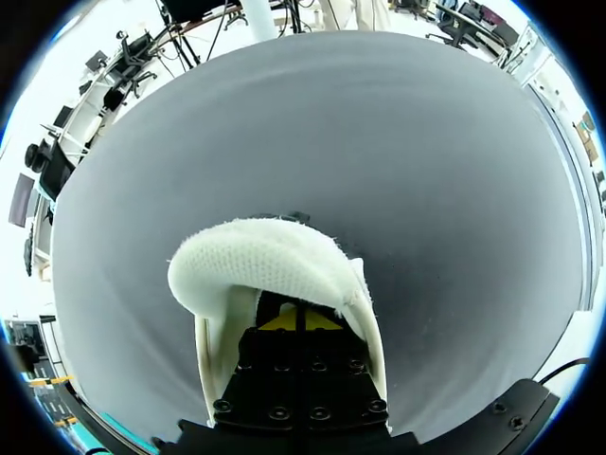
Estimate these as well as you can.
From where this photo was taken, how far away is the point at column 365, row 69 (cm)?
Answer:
About 18.0 cm.
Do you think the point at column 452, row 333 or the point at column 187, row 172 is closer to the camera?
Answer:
That's the point at column 452, row 333.
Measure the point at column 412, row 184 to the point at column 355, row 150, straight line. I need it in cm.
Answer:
That's roughly 5.7 cm.
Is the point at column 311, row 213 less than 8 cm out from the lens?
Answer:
No
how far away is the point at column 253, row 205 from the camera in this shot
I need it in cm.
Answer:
16.0 cm or so.
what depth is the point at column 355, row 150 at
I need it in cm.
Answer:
Somewhere near 16.0 cm.
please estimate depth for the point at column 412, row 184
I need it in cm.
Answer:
Depth: 14.9 cm.
